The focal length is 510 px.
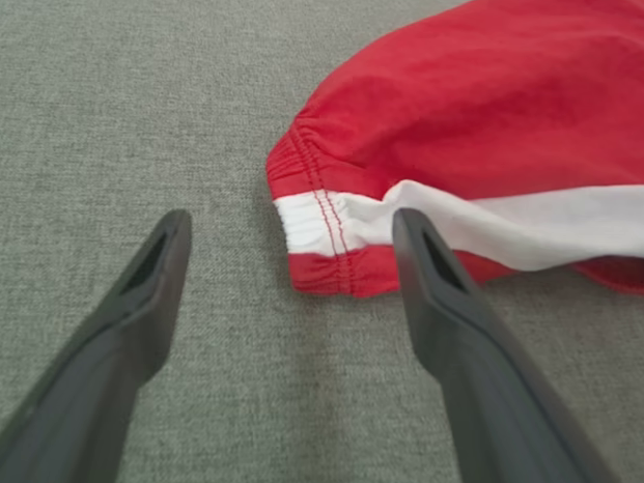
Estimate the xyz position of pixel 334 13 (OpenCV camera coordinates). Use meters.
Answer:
(0.007, -0.127, 0.272)

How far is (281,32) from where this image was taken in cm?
24.2

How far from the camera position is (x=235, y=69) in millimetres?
211

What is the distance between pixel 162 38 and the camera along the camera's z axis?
0.217 meters

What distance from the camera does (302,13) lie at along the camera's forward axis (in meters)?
0.263

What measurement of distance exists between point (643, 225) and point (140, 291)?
5.89 inches

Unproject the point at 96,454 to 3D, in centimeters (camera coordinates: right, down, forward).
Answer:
(-3.0, 2.8, 6.8)

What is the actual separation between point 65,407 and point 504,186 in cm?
13.6

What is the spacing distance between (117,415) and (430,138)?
0.120 m

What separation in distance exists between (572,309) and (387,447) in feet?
0.270

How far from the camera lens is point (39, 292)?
0.134 metres

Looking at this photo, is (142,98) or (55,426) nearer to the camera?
(55,426)

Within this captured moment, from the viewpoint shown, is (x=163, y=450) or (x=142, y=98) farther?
(x=142, y=98)

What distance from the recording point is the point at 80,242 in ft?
0.475

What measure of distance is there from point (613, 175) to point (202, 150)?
0.445 feet

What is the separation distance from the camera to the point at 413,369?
149mm

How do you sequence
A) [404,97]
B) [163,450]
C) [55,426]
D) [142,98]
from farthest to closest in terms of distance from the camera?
1. [142,98]
2. [404,97]
3. [163,450]
4. [55,426]

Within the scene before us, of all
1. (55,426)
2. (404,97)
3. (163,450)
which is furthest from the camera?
(404,97)

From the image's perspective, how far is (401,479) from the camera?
0.132 meters

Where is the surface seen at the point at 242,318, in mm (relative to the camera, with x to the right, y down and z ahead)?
(-23, 22, 144)

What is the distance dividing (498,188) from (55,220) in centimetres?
13.6

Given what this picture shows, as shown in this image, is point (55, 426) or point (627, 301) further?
point (627, 301)

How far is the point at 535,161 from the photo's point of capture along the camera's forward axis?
16.2 cm
